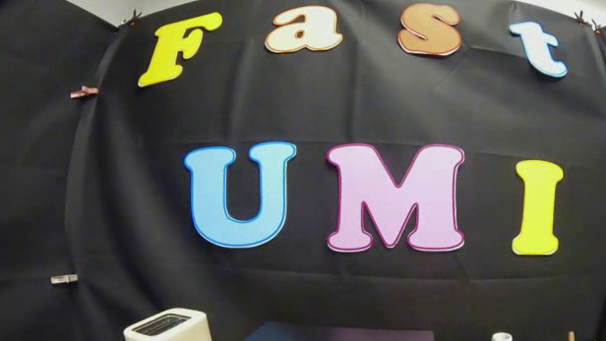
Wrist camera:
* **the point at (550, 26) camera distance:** 35 in
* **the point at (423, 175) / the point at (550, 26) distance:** 38 in
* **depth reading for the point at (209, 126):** 36 in
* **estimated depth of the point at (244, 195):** 34 in
